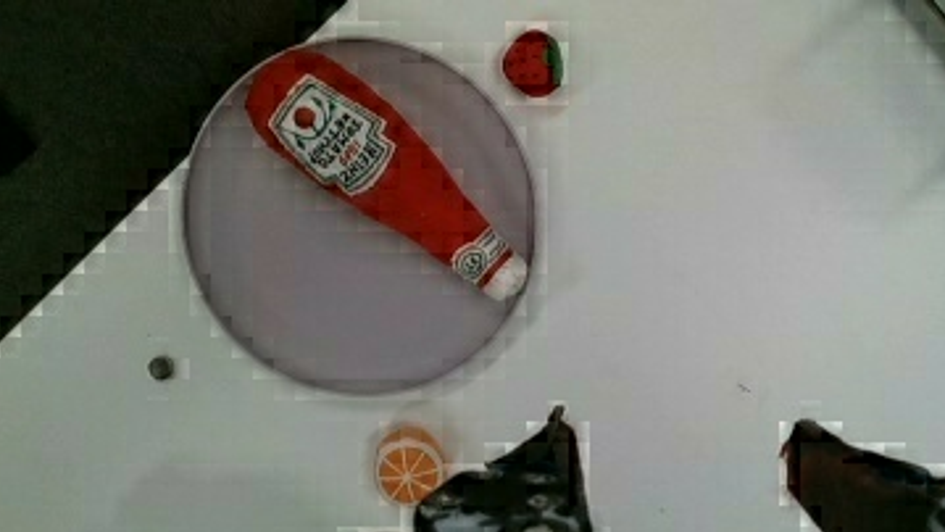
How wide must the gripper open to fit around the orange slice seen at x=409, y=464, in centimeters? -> 3.9 centimeters
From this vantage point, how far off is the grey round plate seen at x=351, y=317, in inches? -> 19.3 inches
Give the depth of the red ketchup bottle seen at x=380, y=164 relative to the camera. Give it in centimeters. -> 45.0 centimeters
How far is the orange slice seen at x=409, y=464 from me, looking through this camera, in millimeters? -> 493 millimeters
